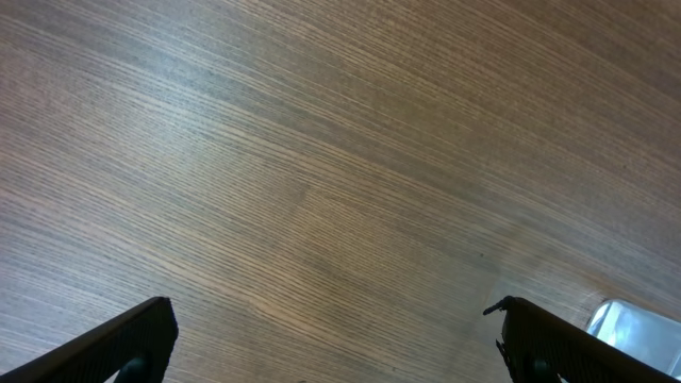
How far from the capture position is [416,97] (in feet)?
0.81

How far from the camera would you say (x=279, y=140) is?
9.38 inches

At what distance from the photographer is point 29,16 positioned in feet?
0.70

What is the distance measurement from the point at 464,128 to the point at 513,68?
0.186 ft

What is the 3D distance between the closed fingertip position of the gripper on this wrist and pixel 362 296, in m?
0.17

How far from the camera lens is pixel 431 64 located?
24.4 cm

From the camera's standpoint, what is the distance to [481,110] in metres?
0.25

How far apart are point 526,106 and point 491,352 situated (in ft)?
0.63

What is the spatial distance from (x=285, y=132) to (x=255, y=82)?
0.04 m

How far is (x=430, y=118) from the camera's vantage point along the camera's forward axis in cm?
24.8

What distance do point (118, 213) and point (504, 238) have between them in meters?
0.28

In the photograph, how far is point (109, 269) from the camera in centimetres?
23.4

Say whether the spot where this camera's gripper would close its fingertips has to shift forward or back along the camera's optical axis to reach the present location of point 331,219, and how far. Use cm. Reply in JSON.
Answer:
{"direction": "forward", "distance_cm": 15.2}

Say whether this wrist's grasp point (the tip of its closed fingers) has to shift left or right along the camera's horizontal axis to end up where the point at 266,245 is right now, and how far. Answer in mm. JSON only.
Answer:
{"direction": "left", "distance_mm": 52}

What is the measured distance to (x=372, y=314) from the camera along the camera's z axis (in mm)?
257

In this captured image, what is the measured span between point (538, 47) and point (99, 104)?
0.31 metres

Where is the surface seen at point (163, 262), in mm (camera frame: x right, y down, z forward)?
(-123, 48, 237)

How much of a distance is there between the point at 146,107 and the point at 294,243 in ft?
0.44

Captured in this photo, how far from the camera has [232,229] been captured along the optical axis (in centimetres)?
24.0

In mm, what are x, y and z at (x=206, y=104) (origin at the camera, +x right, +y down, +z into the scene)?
(-90, -59, 231)

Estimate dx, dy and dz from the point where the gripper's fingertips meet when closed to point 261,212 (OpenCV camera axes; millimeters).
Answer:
(-55, -20, 146)

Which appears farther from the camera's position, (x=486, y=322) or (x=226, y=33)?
(x=486, y=322)

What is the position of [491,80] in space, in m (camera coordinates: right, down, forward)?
(0.109, -0.082, 0.250)

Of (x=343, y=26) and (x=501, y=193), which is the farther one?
(x=501, y=193)
